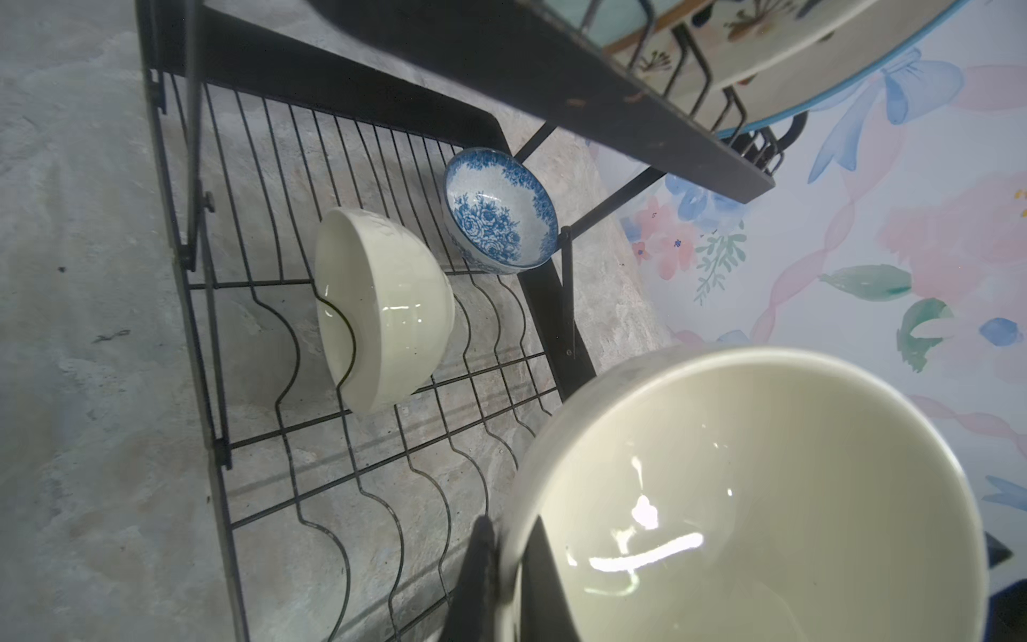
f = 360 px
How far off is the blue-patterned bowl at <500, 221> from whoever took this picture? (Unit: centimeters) About 37.1 centimeters from the camera.
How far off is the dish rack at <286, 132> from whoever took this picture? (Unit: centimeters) About 30.5 centimeters from the camera.
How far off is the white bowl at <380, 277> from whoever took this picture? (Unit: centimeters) About 17.2 centimeters from the camera.
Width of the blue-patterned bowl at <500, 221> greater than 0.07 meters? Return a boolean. true
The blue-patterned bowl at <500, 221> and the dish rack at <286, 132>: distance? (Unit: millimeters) Best guess: 199 millimeters.
